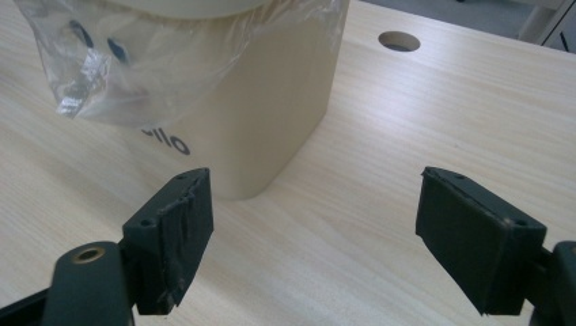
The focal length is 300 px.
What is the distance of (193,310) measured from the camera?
6.47 inches

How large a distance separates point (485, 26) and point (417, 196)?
2.027 metres

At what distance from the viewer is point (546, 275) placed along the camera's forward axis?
6.1 cm

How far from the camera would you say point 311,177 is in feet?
0.732

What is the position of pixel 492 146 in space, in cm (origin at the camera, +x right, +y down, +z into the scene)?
(17.3, -1.4, 24.7)

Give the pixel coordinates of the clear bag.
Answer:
(128, 61)

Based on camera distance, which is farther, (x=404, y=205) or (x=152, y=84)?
(x=404, y=205)

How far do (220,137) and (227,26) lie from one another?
6.4cm

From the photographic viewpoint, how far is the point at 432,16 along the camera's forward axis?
177.9cm

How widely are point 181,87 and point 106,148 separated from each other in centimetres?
15.5

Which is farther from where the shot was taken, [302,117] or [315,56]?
[302,117]

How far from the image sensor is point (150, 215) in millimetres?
67

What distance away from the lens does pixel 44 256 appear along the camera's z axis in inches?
7.16

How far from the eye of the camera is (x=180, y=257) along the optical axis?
73mm

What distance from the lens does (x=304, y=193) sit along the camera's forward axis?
0.214 m

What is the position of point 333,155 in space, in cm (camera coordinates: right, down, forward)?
(3.7, -0.6, 23.7)

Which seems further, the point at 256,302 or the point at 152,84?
the point at 256,302

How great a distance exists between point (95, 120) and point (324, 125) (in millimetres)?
170
